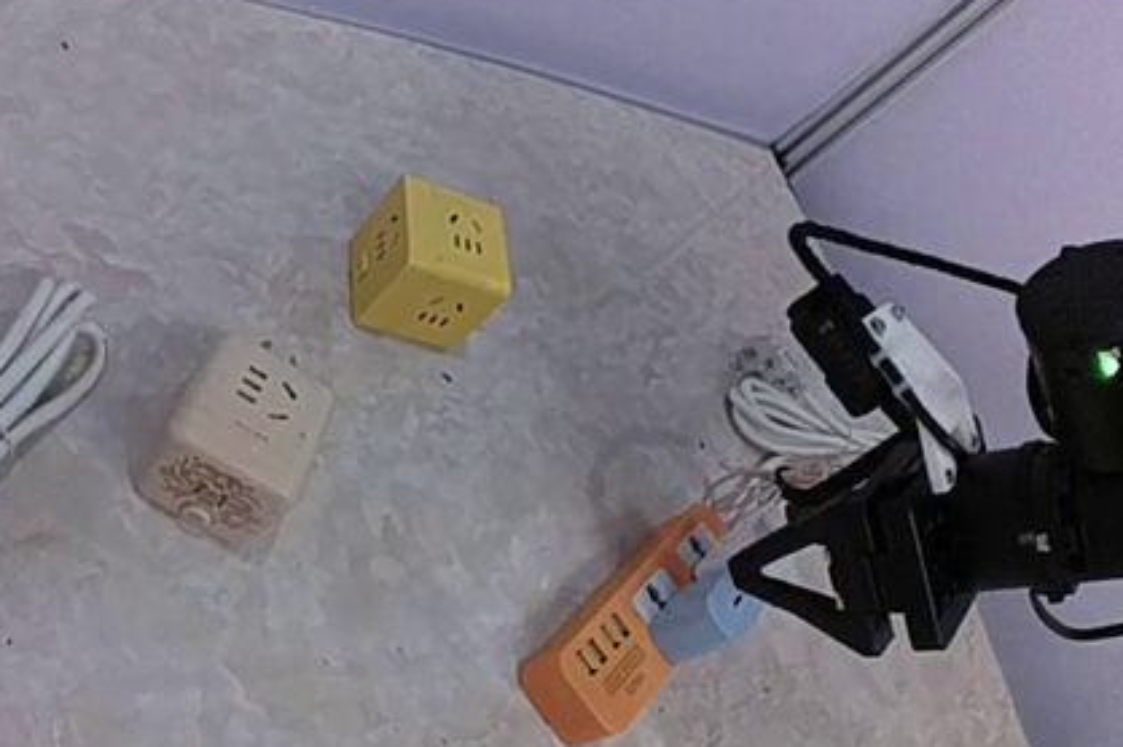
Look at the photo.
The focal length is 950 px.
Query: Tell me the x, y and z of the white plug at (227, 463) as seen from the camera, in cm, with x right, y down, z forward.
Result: (-11.0, 2.6, 33.1)
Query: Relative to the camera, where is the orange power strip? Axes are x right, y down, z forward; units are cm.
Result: (3.0, 12.8, 41.9)
